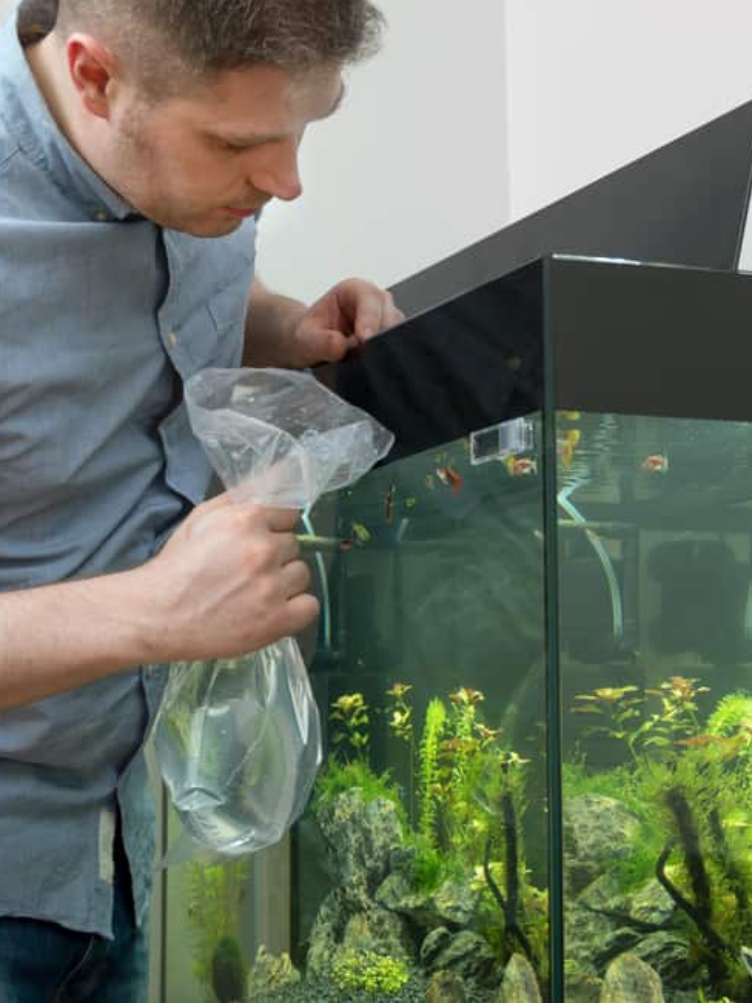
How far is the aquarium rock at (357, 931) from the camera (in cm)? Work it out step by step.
Edge pixels: (306, 955), (409, 955)
True size: about 10.4 cm
Apparent size = 409 - 306 = 103 px
Focal length: about 1770 px
Distance = focal length * true size / apparent size = 1770 * 10.4 / 103 = 178.7 cm
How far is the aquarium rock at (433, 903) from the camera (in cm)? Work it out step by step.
Edge pixels: (376, 897), (478, 903)
True size: about 9.7 cm
Apparent size = sqrt((478 - 376)^2 + (903 - 897)^2) = 102 px
Distance = focal length * true size / apparent size = 1770 * 9.7 / 102 = 168.3 cm
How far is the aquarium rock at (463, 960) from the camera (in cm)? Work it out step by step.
Edge pixels: (418, 946), (498, 969)
True size: about 7.6 cm
Apparent size = sqrt((498 - 418)^2 + (969 - 946)^2) = 83 px
Distance = focal length * true size / apparent size = 1770 * 7.6 / 83 = 162.1 cm
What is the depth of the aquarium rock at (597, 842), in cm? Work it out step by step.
Edge pixels: (582, 794), (582, 890)
True size: about 8.2 cm
Apparent size = 890 - 794 = 96 px
Distance = focal length * true size / apparent size = 1770 * 8.2 / 96 = 151.2 cm
